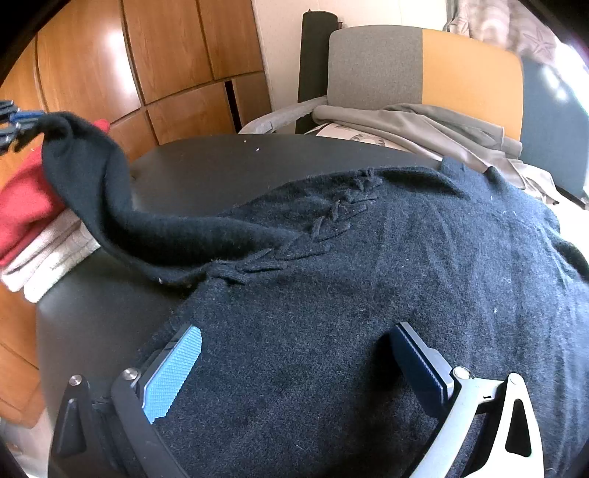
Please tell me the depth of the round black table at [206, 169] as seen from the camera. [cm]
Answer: 32.3
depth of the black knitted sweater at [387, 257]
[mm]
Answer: 137
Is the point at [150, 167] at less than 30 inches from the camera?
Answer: Yes.
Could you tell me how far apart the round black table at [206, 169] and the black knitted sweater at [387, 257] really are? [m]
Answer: 0.307
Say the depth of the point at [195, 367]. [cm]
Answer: 9.9
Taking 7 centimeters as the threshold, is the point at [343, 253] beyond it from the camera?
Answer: Yes.
